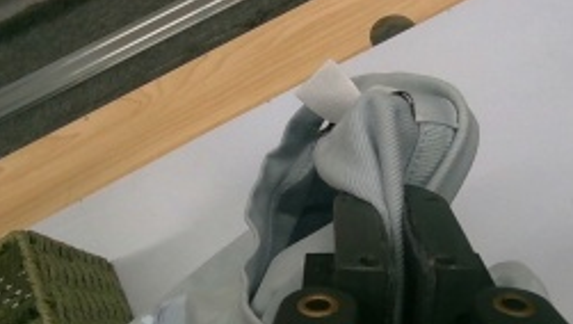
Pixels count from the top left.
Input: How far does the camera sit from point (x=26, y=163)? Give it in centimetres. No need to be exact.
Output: That's 53 cm.
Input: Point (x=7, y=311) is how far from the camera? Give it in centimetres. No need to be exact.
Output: Roughly 42 cm.
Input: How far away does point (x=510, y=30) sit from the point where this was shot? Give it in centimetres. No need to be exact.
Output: Somewhere near 45 cm.
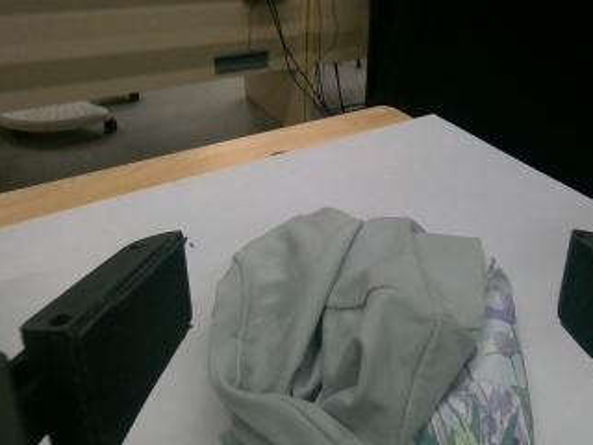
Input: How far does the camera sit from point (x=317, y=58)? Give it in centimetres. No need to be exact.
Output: That's 155 cm.
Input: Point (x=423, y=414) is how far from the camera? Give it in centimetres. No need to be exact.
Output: Roughly 19 cm.
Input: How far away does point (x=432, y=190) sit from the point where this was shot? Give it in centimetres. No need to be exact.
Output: Somewhere near 43 cm.
